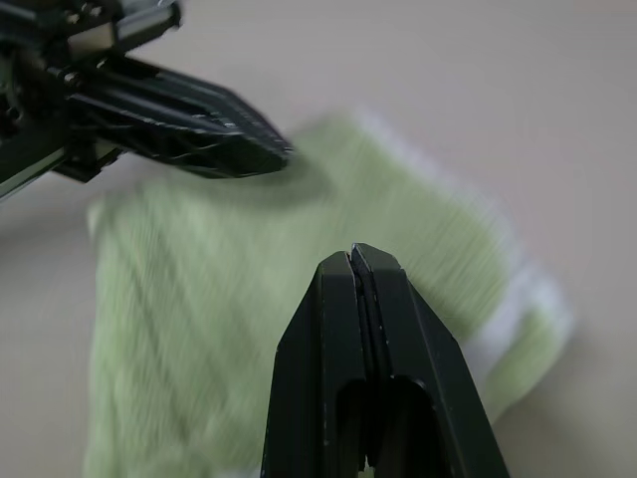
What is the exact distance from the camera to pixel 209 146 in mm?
139

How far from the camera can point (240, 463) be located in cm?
8.9

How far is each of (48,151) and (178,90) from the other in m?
0.05

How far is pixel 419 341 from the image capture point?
0.207ft

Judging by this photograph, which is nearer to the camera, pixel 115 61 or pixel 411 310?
pixel 411 310

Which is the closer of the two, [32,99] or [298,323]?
[298,323]

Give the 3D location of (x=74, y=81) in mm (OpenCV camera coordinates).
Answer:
(-84, -55, 137)

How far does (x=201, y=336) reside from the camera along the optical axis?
0.11 meters

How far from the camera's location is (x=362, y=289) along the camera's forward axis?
0.08 metres

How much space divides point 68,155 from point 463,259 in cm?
14.7

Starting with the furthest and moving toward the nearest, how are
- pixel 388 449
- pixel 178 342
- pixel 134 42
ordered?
1. pixel 134 42
2. pixel 178 342
3. pixel 388 449

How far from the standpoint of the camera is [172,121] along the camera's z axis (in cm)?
13.8

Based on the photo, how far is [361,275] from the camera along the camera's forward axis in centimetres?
7.9

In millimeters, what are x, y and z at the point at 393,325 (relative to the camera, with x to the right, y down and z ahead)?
(13, 14, 65)

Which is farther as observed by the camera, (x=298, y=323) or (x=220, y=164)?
(x=220, y=164)

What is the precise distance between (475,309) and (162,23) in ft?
0.55

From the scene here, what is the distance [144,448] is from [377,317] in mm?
69

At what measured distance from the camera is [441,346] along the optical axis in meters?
0.07

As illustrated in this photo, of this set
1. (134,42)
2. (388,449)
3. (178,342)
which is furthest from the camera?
(134,42)

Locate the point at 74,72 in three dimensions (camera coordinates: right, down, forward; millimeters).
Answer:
(-84, -58, 136)

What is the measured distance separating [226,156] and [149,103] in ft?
0.11

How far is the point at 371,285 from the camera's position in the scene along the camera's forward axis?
7.4 centimetres

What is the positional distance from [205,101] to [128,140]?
0.106ft
